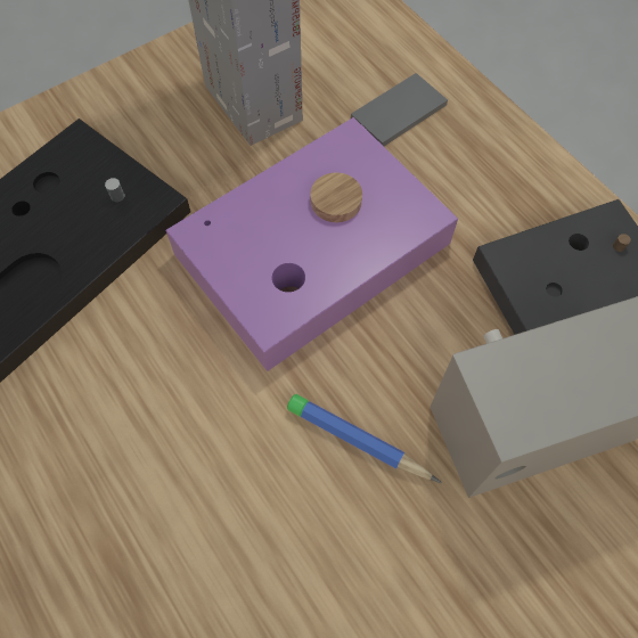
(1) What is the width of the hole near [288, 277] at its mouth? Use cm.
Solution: 2.0 cm
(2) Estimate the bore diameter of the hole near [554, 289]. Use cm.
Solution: 1.0 cm
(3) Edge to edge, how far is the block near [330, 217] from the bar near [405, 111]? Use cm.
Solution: 1.6 cm
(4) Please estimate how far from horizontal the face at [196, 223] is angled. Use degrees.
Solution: 0°
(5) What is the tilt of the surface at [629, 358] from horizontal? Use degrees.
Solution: 0°
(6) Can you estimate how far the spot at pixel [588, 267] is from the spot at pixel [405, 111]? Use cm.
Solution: 17.6 cm
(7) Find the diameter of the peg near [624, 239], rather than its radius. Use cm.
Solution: 0.8 cm
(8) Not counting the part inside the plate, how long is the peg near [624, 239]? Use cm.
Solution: 0.9 cm
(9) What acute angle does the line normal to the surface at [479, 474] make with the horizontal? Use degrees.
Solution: 0°
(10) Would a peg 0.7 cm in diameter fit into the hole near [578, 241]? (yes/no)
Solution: yes
